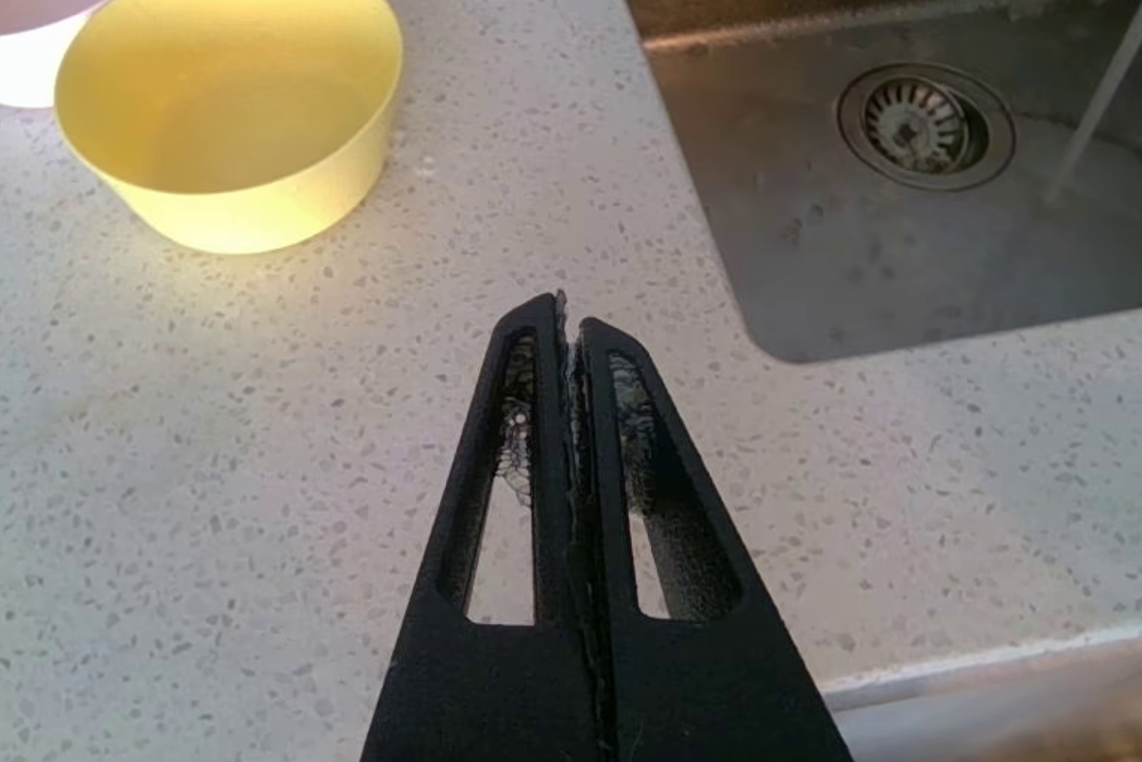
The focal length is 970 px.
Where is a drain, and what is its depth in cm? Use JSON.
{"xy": [925, 127], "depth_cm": 65.5}
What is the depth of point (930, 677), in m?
0.270
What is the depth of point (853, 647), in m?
0.271
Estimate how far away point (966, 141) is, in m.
0.647
